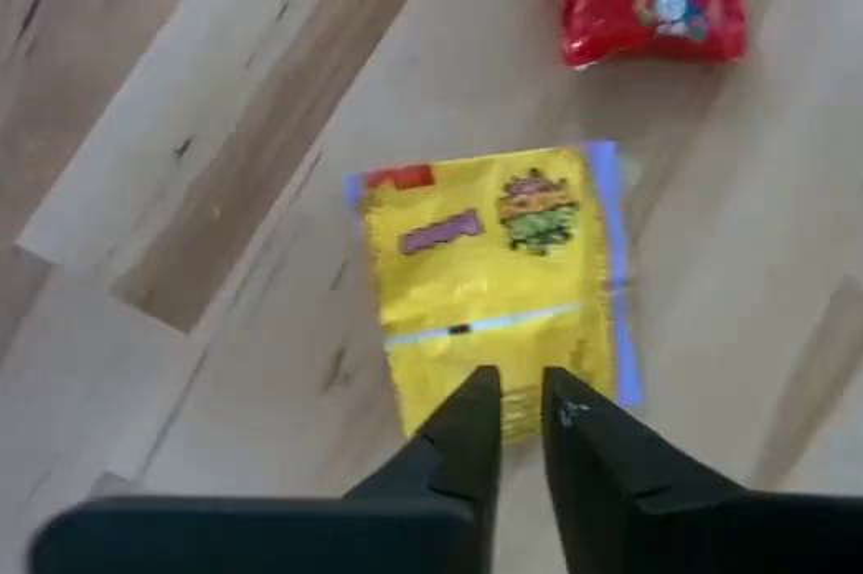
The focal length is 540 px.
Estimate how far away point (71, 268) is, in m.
0.129
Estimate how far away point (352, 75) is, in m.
0.144
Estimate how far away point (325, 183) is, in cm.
14.5
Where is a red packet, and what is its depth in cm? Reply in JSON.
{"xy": [680, 30], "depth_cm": 16.0}
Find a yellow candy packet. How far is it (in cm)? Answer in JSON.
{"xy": [494, 230], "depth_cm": 15.0}
